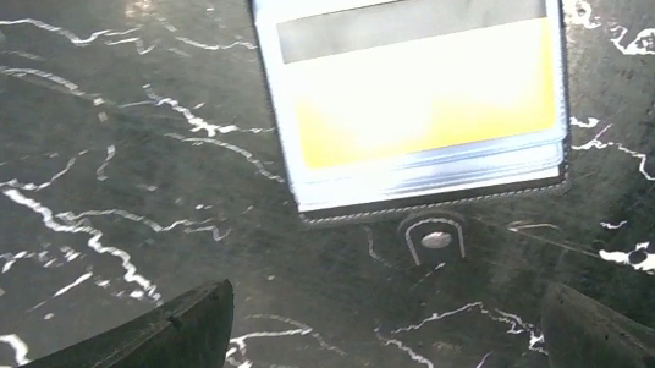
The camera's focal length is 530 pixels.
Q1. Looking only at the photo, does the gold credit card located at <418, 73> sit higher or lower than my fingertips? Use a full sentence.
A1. In the photo, the gold credit card located at <418, 73> appears higher than the fingertips.

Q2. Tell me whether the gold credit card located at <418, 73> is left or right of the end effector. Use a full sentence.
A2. In the photo, the gold credit card located at <418, 73> is found to the right of the gripper.

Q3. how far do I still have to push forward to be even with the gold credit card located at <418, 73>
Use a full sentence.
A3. The fingertips would draw even with the gold credit card located at <418, 73> after a forward move of 66mm.

